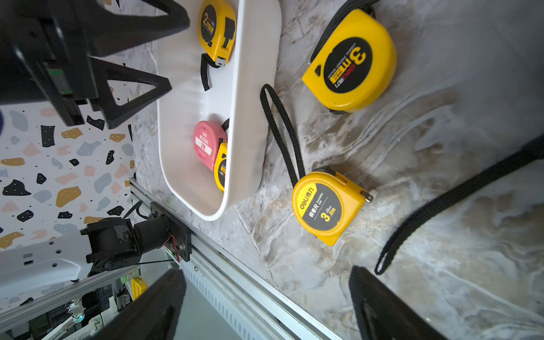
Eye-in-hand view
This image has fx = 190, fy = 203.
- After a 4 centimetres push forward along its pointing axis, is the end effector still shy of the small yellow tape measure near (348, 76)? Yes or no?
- Yes.
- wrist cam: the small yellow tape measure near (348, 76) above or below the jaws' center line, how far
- It's 8.2 centimetres up.
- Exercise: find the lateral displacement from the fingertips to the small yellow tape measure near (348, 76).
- Around 5.6 centimetres to the right.
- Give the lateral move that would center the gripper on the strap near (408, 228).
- For the strap near (408, 228): 10.4 centimetres to the right.
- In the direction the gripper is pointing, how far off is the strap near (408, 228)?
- 4.7 centimetres.
